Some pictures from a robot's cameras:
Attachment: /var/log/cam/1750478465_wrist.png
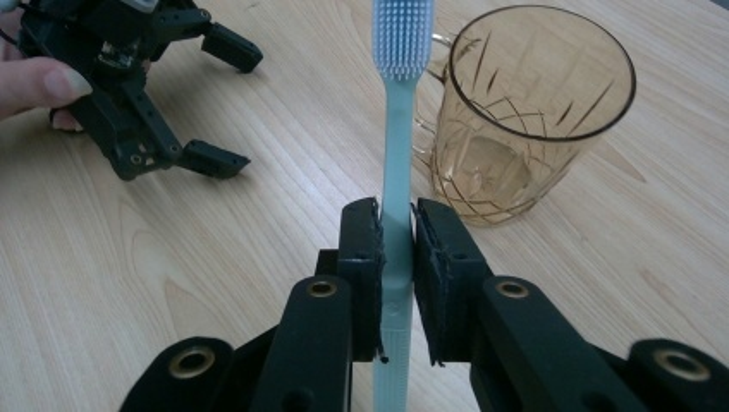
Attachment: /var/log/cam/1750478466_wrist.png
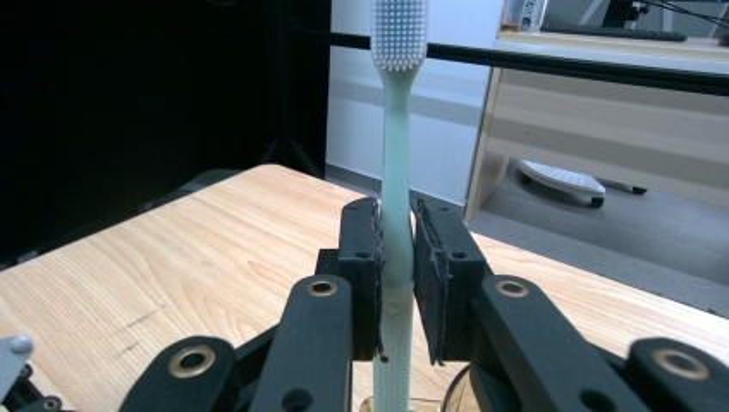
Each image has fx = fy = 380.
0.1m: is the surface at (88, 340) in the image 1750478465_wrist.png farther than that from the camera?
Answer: yep
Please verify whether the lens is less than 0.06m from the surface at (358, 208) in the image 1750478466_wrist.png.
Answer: nope
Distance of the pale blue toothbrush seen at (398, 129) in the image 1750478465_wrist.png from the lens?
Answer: 0.095m
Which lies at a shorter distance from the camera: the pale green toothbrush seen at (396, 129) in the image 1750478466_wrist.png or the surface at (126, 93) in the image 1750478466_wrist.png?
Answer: the pale green toothbrush seen at (396, 129) in the image 1750478466_wrist.png
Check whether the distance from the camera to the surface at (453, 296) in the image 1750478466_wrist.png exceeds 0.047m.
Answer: yep
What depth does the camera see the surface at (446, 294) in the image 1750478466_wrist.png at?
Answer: 0.076m
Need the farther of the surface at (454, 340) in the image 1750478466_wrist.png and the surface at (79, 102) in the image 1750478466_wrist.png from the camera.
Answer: the surface at (79, 102) in the image 1750478466_wrist.png
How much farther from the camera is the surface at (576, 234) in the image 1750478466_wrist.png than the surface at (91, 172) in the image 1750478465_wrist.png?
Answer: 1.350m
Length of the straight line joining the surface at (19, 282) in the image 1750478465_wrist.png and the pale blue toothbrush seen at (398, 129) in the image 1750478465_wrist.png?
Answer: 0.265m
